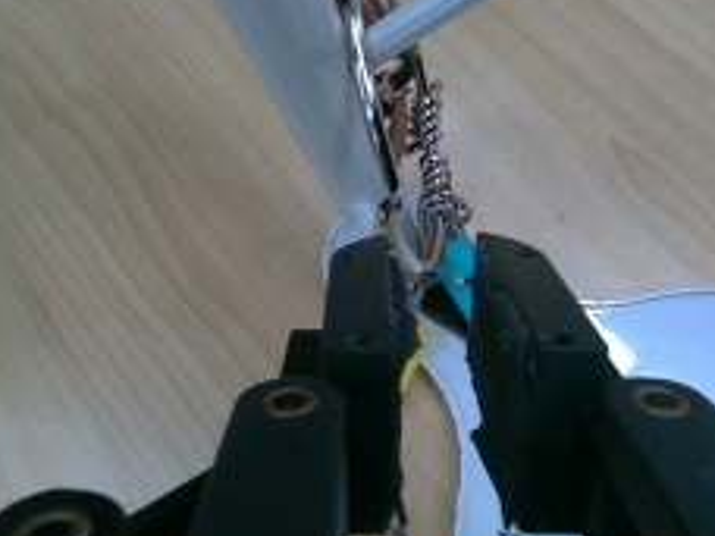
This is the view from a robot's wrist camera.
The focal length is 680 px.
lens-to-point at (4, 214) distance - 32.5 cm
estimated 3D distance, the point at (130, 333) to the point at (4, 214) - 9.6 cm
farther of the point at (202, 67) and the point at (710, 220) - the point at (202, 67)
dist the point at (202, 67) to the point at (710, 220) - 23.3 cm
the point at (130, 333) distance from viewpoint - 29.0 cm
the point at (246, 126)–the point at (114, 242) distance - 7.8 cm
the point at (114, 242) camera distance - 30.6 cm
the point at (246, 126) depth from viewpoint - 30.9 cm
